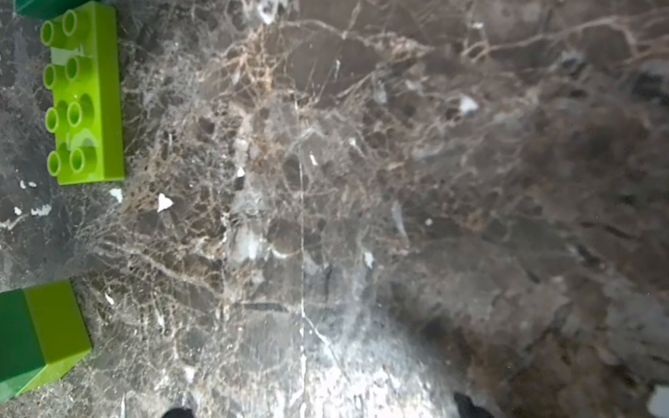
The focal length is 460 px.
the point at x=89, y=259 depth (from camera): 0.192 meters
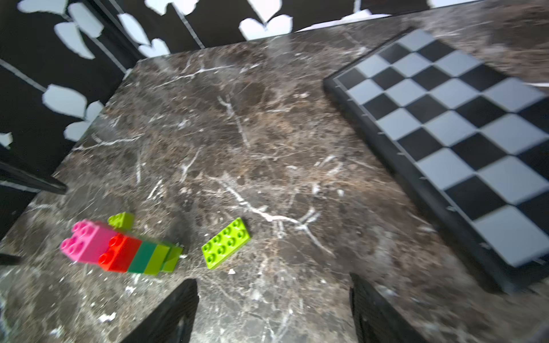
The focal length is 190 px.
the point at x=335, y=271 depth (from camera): 0.204 meters
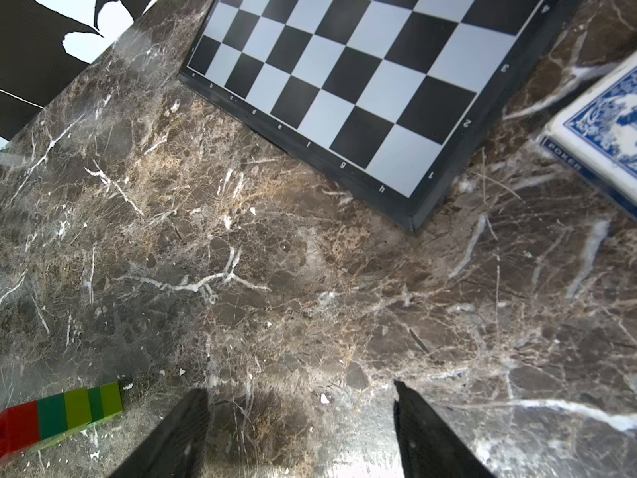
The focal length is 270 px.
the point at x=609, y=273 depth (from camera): 0.153 meters
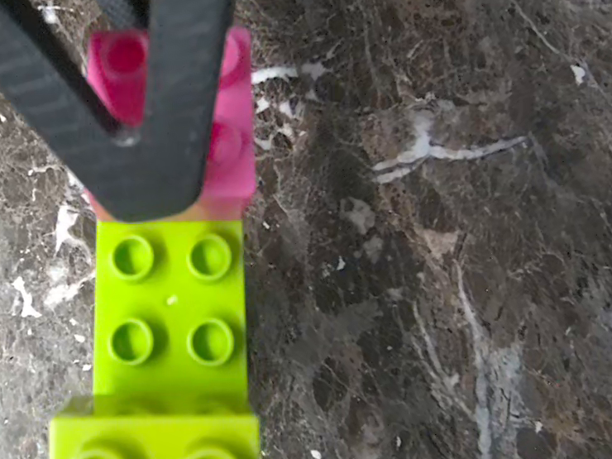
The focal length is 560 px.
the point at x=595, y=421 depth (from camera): 0.271 meters
